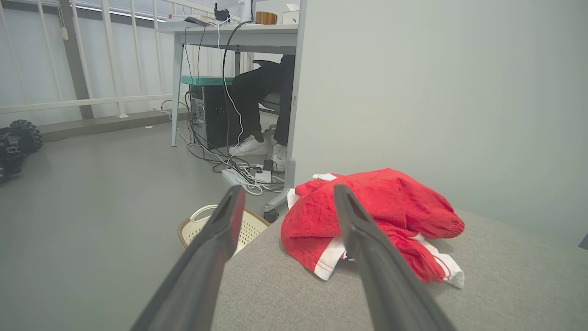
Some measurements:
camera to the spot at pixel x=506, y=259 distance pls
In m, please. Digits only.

0.325

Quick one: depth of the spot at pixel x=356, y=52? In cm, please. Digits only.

74.4

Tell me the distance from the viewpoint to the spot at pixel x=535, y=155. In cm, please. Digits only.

58.9

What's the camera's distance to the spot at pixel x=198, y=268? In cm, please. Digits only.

6.5

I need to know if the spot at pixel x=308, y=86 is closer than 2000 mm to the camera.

yep

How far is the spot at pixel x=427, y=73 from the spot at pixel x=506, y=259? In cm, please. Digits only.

55.4

